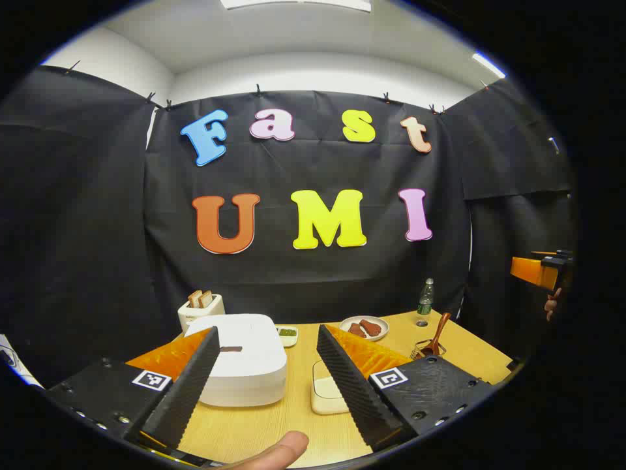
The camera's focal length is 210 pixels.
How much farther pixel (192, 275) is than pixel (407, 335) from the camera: 146 millimeters.
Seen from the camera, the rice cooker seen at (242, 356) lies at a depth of 315 millimeters.
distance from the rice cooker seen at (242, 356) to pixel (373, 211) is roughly 840 millimeters
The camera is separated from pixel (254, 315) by 512 millimeters.
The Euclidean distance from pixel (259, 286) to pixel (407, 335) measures 646 millimeters.
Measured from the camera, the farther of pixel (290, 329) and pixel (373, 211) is pixel (373, 211).
